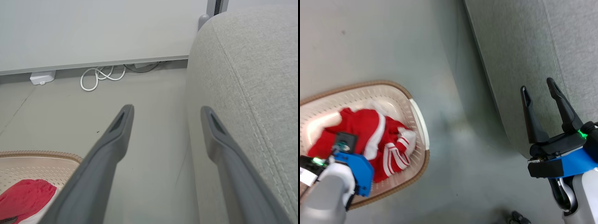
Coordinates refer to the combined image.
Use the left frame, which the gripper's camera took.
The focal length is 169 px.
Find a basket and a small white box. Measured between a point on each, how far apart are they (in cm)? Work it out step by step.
Basket: pixel (25, 153), depth ≈ 34.1 cm
Small white box: pixel (42, 77), depth ≈ 74.7 cm
Gap across the image ≈ 34.5 cm
Depth gap = 74.7 - 34.1 = 40.6 cm
Straight-line distance = √(gap across the image² + depth gap²) = √(34.5² + 40.6²) = 53.3 cm
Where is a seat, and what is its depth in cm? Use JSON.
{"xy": [294, 100], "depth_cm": 15.5}
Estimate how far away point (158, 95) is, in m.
0.681
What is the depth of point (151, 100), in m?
0.662
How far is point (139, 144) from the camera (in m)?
0.530
